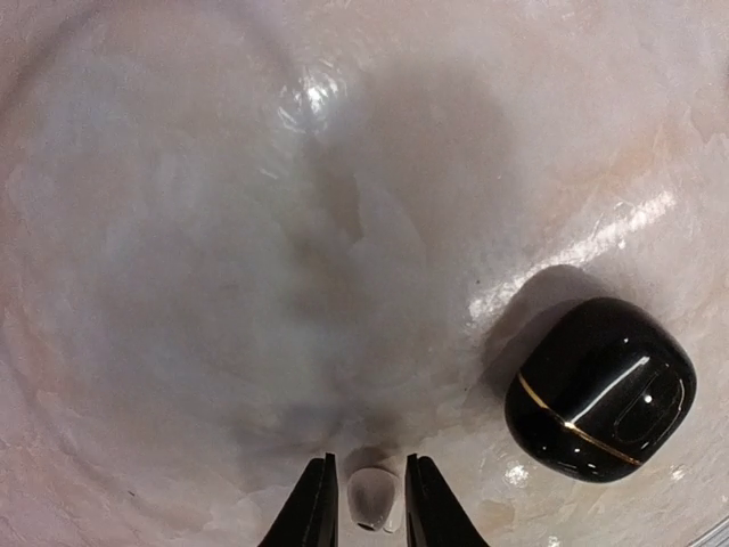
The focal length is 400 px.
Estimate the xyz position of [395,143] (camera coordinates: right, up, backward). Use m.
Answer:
(0.006, 0.026, -0.078)

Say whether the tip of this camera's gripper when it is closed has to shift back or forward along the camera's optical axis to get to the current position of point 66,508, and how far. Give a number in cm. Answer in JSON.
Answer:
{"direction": "forward", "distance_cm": 2.9}

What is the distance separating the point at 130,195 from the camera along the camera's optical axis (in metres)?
0.081

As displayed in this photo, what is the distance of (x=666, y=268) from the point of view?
0.285ft

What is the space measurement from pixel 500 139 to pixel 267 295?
0.200 ft

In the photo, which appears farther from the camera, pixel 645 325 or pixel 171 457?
pixel 171 457

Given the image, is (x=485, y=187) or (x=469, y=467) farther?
(x=469, y=467)

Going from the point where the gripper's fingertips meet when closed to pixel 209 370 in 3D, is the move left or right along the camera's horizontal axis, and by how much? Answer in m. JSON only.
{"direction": "left", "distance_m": 0.041}

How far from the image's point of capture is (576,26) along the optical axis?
6.8 cm

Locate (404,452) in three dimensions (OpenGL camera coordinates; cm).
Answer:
(1.1, -5.0, -10.4)

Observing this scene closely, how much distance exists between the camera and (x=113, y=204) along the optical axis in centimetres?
8.1

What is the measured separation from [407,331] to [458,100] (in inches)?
2.04

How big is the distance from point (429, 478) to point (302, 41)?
9.5 cm

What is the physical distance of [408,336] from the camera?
9.2cm

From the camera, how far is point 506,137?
0.254 ft

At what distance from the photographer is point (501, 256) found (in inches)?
3.38

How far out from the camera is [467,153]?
7.9cm

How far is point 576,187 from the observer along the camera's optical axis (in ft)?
0.264

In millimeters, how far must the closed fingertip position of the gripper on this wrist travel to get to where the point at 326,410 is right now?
20

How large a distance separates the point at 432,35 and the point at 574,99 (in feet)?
0.111

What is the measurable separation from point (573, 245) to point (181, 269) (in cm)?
9.1

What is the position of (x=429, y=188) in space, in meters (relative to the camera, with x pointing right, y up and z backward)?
(0.013, 0.018, -0.081)

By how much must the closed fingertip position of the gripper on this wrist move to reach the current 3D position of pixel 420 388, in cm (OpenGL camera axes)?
(1.2, 2.2, -0.3)

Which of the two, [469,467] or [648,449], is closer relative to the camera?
[648,449]

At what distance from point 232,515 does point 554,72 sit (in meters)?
0.158
